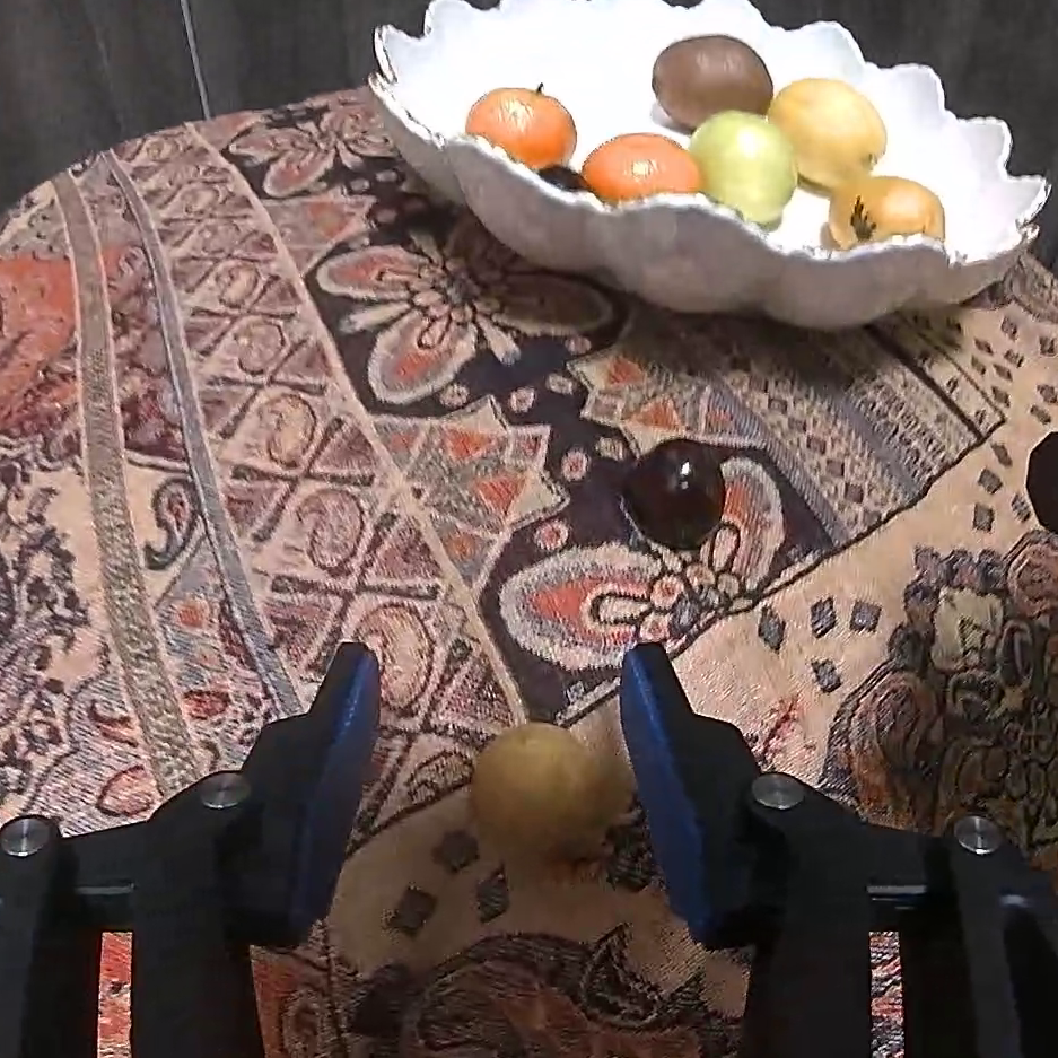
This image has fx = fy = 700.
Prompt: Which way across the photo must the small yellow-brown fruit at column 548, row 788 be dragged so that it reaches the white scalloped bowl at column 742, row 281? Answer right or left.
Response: Right

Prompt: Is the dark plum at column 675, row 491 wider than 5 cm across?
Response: No

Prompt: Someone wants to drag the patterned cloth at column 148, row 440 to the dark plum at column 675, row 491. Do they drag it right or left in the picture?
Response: Right

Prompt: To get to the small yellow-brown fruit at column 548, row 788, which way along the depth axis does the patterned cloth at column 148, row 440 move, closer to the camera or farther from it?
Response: Closer

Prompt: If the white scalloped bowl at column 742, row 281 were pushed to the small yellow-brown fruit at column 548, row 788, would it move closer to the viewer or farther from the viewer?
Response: Closer

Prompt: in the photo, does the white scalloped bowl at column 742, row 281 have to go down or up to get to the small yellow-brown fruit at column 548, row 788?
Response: Down

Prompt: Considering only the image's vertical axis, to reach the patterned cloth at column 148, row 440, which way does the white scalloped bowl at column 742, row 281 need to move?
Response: Down

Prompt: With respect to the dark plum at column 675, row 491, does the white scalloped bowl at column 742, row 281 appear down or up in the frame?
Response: Up

